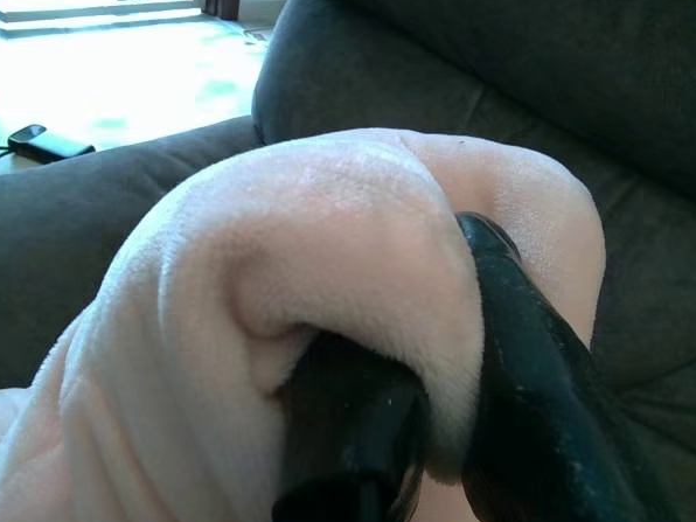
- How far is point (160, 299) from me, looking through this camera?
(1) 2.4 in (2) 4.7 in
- 1
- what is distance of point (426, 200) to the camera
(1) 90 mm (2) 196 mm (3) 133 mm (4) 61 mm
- 4
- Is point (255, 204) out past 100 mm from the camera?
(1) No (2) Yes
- 1
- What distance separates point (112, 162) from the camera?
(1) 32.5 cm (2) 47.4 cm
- 2
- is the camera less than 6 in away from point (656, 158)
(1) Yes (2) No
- 2
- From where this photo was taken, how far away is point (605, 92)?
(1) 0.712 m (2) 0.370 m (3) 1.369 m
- 2
